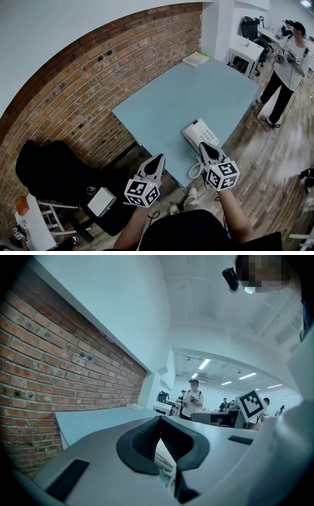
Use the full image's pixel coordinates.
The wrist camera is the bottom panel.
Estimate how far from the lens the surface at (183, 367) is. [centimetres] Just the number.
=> 463.8
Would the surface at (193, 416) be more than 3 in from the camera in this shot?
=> Yep
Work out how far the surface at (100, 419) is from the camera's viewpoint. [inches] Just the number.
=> 19.8
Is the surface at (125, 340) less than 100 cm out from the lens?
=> Yep
